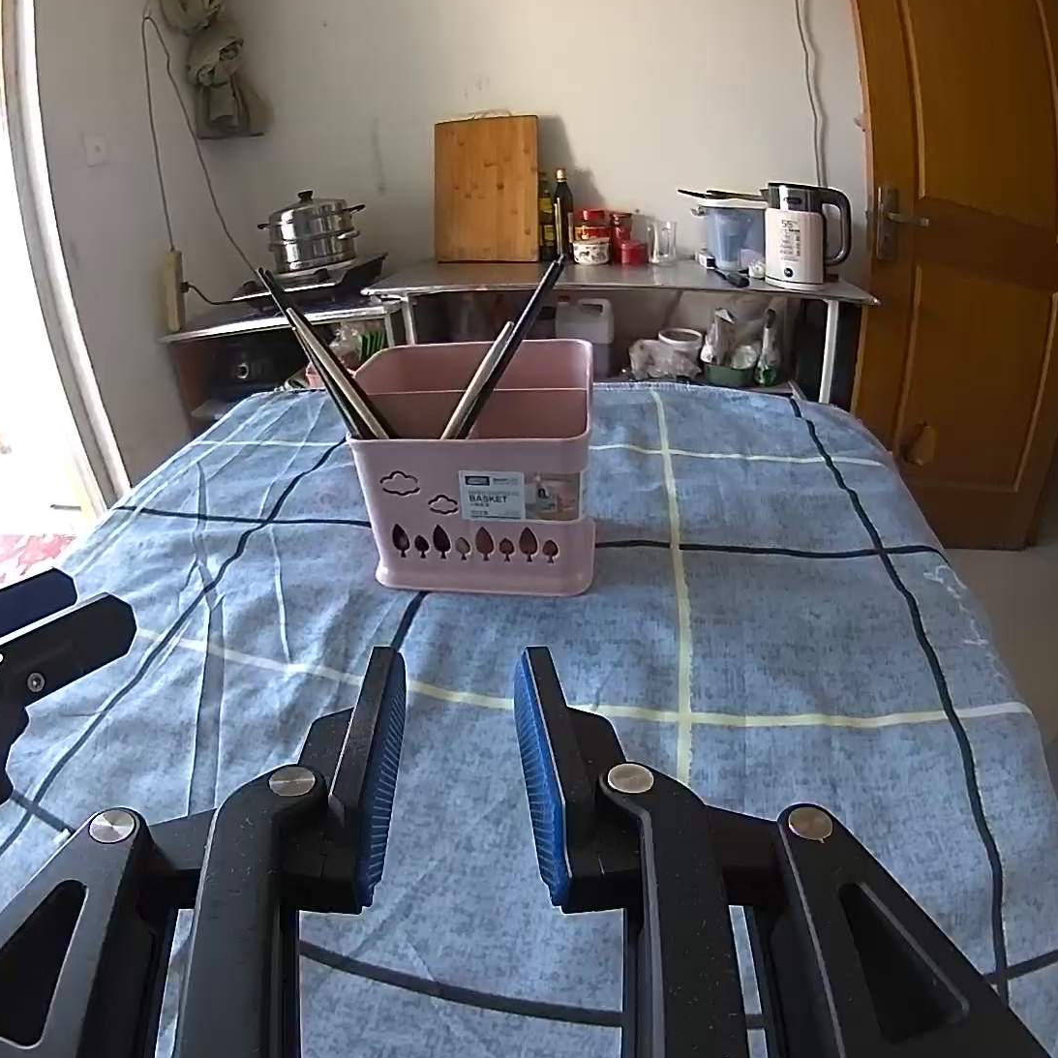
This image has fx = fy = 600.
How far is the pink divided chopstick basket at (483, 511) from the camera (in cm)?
36.4
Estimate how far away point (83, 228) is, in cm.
118.1
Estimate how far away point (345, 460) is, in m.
0.583
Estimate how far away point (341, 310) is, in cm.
135.9
